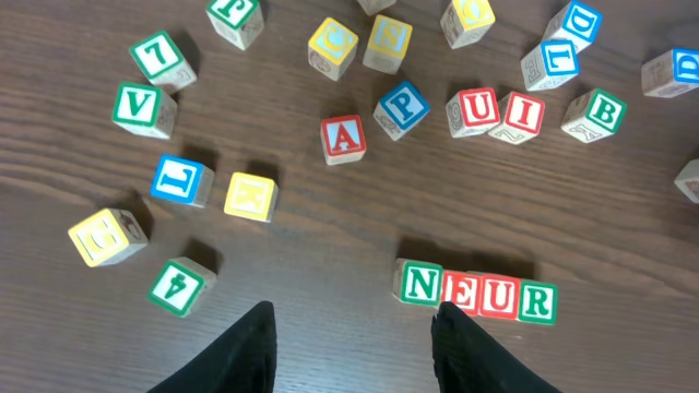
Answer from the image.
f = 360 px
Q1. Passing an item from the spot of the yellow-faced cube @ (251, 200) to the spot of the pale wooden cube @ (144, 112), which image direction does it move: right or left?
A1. Left

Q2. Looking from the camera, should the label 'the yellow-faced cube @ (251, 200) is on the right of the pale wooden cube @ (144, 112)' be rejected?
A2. No

